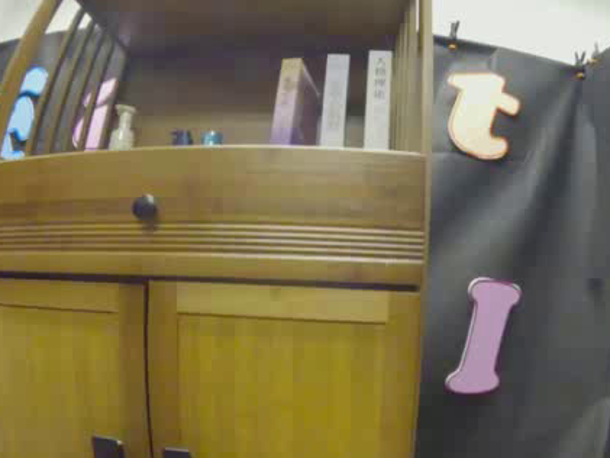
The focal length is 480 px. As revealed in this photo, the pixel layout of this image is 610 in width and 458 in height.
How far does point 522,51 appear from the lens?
116.1cm

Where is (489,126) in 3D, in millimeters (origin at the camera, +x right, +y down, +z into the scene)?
(455, -315, 1099)

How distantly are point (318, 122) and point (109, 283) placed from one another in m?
0.514

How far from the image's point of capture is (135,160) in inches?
19.16

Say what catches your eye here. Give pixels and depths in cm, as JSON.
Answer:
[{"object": "shoe cabinet", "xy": [193, 360], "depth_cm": 43.8}]

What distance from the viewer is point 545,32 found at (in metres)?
1.176

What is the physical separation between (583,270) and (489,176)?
1.181 ft

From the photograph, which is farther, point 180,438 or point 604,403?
point 604,403

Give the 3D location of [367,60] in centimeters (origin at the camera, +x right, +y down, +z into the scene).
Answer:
(10.3, -36.7, 82.0)

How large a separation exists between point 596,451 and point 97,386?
1121 mm

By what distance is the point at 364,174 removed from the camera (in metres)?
0.463

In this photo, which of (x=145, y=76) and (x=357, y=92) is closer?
(x=357, y=92)

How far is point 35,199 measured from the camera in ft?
1.589

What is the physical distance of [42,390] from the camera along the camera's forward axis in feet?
1.450

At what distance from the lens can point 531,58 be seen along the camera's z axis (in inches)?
45.45

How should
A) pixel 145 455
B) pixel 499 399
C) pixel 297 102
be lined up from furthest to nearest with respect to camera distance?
pixel 499 399 > pixel 297 102 > pixel 145 455

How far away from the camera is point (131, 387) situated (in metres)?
0.439

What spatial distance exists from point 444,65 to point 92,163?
3.223ft
